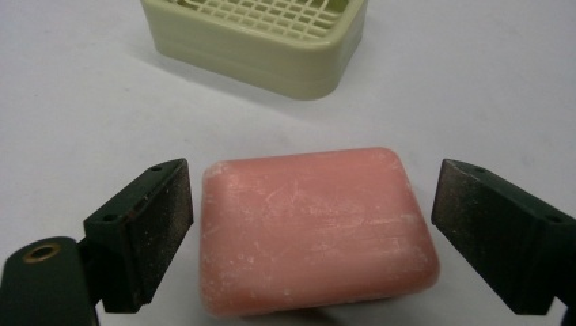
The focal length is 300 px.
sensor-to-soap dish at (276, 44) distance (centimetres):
14.3
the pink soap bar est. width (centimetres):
5.1
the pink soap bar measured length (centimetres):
7.3
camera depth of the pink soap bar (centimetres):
9.4
